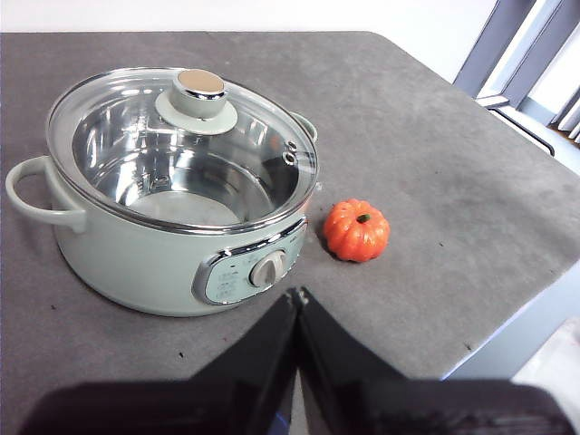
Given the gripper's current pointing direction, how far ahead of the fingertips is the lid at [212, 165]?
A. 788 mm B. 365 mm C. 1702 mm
B
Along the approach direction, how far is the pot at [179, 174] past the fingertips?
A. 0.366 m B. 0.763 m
A
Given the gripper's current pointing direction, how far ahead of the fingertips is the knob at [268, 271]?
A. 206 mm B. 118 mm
A
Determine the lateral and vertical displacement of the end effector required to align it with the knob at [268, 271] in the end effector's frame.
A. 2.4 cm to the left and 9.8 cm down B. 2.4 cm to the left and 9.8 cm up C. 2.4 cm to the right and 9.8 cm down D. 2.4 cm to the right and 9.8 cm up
A
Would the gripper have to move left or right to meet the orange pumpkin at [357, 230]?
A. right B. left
A
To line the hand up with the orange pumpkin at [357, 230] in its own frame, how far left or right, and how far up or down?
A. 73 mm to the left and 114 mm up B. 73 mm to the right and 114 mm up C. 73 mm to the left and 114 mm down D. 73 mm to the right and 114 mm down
D
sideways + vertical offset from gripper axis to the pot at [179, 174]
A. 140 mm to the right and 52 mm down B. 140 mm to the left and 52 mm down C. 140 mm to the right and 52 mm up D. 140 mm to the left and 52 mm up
B
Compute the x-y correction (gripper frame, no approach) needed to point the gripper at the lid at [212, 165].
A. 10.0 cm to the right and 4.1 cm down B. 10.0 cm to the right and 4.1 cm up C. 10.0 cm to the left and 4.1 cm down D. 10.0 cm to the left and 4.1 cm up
C
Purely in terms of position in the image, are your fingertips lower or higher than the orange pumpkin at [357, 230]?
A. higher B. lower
B
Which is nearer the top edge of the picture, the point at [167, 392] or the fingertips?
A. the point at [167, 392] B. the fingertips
B
